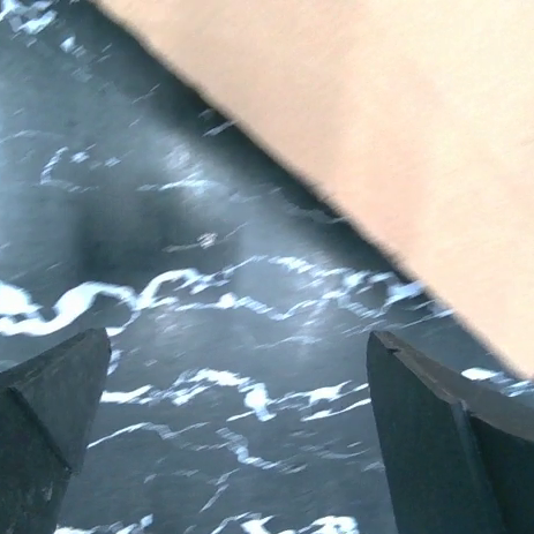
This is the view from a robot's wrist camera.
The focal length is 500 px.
Please say if the box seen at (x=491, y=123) is on the left or right of the tool. Answer in JSON.
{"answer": "right"}
Along the line the hand is pointing, how far ahead of the fingertips does the box lie? Use mm. Answer in JSON.
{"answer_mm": 90}
